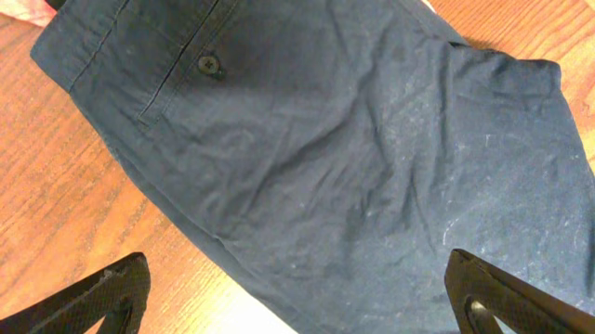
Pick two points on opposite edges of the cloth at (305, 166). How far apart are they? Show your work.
Actual size ≈ 39.7 cm
Edges: (123, 166), (588, 166)
Size in the image = 588 - 123 = 465 px
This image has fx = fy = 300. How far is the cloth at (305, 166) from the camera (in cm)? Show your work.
Distance = focal length * actual size / size in the image = 300 * 39.7 / 465 = 25.6 cm
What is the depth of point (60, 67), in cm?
23.0
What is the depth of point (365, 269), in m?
0.257
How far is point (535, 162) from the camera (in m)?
0.256
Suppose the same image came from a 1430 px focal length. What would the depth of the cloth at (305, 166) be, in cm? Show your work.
Distance = focal length * actual size / size in the image = 1430 * 39.7 / 465 = 122.1 cm
